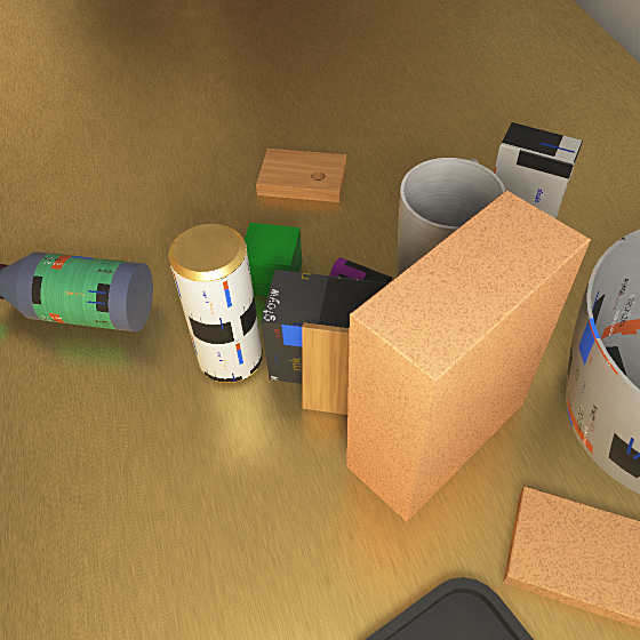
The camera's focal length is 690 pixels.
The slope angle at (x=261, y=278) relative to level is 90 degrees.
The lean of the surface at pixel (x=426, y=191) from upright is 1 degree.
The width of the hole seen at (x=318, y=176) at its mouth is 1.4 cm.
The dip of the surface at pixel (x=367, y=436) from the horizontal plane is 90 degrees.
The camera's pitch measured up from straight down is 37 degrees.
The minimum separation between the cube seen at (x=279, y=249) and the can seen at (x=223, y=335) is 4.3 cm.
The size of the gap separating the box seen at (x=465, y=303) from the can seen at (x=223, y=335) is 10.9 cm.
